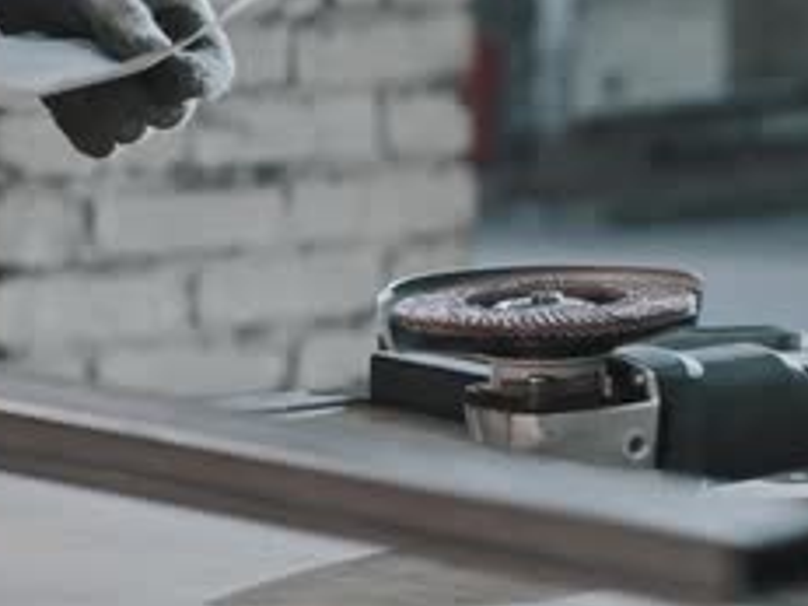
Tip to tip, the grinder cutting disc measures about 0.13 m.
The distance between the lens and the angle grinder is 1.86 m.
